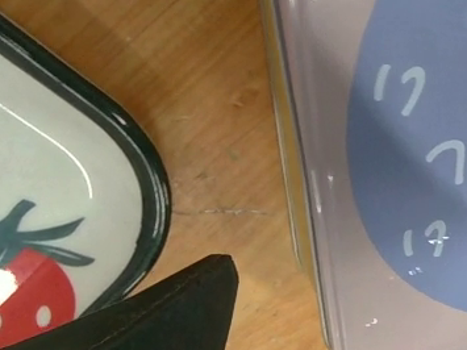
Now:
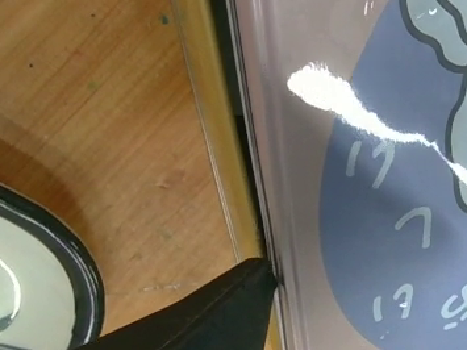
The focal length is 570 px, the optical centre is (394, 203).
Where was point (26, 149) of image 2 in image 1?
[108, 49]
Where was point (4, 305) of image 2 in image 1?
[73, 209]
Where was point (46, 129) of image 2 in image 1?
[130, 30]
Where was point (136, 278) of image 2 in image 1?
[199, 198]
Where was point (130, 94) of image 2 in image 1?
[215, 2]
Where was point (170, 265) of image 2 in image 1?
[234, 188]
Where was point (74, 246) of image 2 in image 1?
[149, 151]
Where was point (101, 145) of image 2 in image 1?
[181, 53]
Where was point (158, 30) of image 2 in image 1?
out of view
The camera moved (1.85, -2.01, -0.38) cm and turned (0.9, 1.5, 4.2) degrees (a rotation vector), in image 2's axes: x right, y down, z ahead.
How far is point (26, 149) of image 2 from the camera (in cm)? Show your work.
In image 1: (108, 49)
Lens distortion: small
Without the rotation = (108, 49) rotated by (-0.9, -1.5, -4.2) degrees = (80, 79)
Shift in y = 79 - 149 = -70 px
Pixels from centre = 79 - 203 = -124 px
Depth = (focal length × move down - pixels from centre × move ahead) / shift = (570 × (-2.01) - (-124) × (-0.38)) / (-70) = (-1145.7 - 47.12) / (-70) = -1192.82 / (-70) = 17.0 cm
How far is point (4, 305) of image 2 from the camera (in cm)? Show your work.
In image 1: (73, 209)
Lens distortion: too large to triangulate
Depth ≈ 17.9 cm
